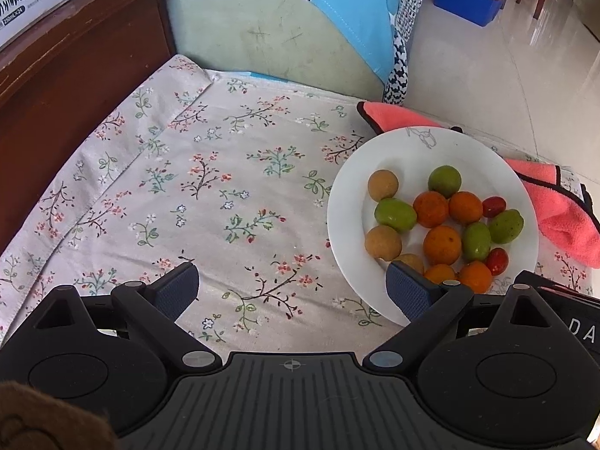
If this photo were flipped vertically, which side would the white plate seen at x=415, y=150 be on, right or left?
right
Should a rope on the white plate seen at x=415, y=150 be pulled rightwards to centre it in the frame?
no
